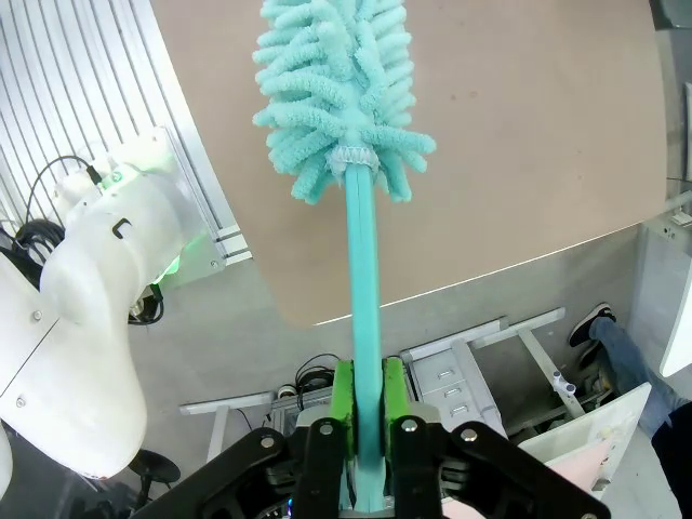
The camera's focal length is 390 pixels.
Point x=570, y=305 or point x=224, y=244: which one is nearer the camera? point x=224, y=244
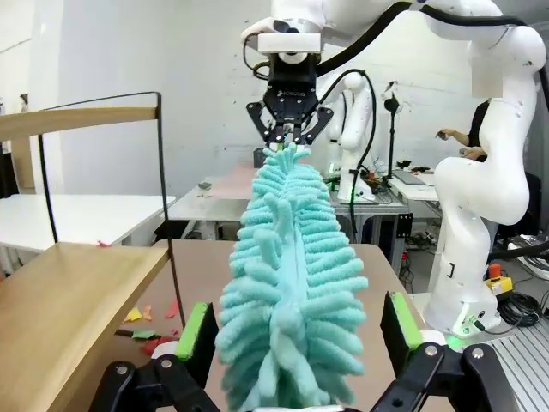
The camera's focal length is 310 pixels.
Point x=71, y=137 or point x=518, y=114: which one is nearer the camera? point x=518, y=114
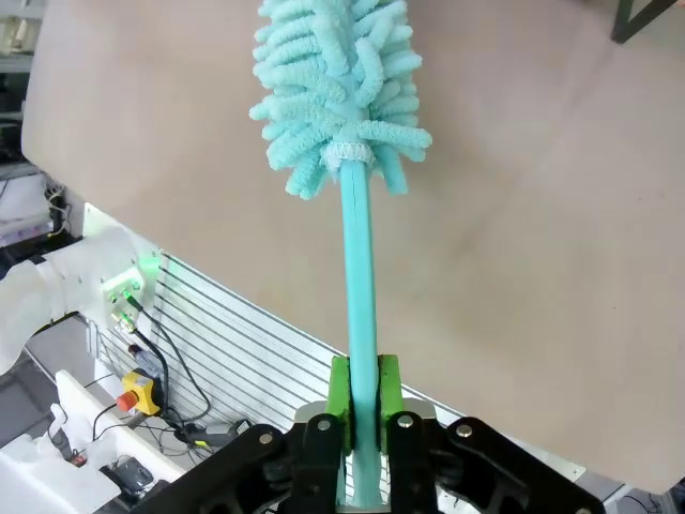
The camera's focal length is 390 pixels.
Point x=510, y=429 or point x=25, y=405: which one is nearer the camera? point x=510, y=429
